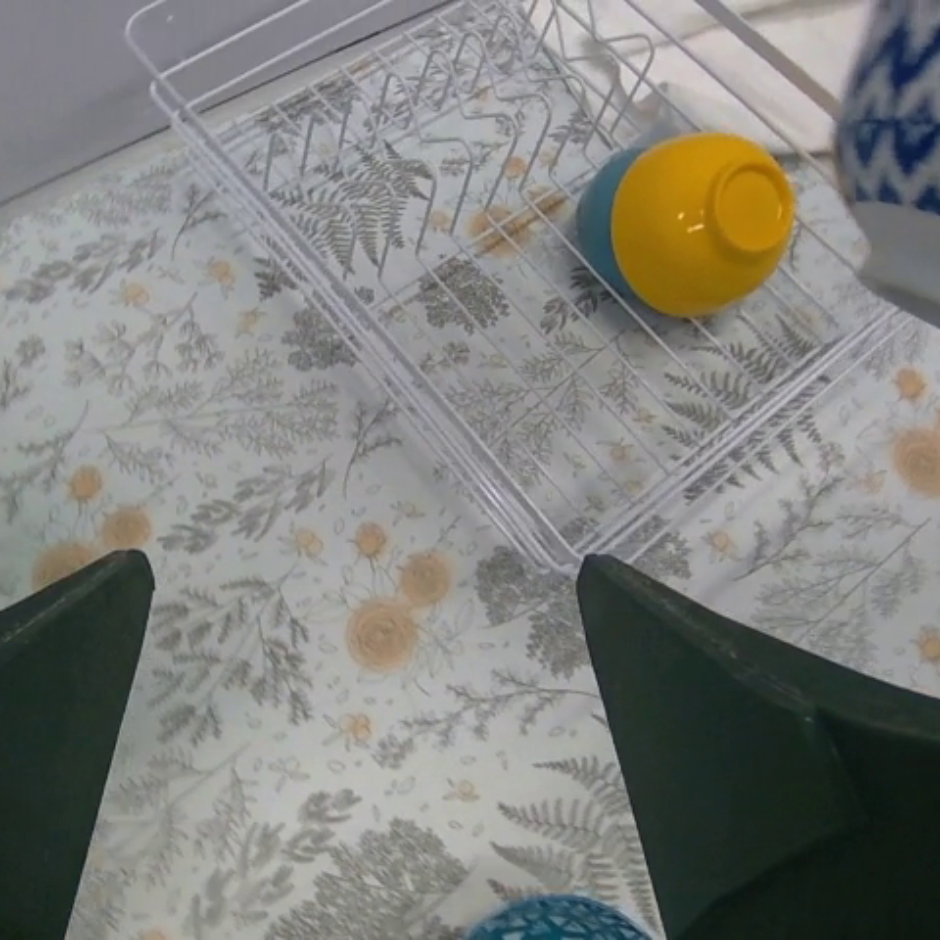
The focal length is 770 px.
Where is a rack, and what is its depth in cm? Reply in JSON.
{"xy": [410, 187], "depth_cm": 54.1}
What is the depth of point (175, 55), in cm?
51.4
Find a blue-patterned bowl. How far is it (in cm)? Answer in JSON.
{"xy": [923, 138], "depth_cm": 16.9}
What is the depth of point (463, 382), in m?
0.49
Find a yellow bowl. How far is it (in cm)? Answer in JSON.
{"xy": [705, 200], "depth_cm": 42.9}
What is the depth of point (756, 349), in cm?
50.9
